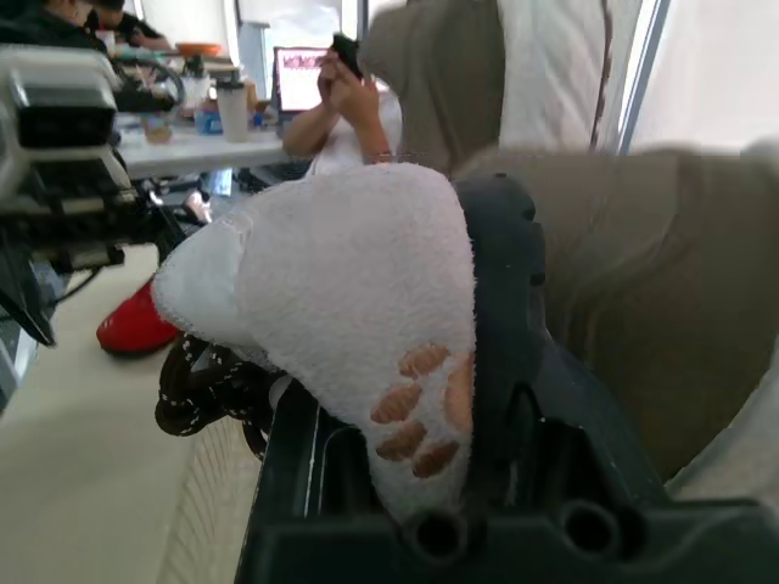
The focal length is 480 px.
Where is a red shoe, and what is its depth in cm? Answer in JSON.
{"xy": [134, 331], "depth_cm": 47.1}
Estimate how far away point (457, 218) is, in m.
0.06
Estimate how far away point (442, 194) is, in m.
0.06
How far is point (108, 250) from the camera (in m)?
0.23
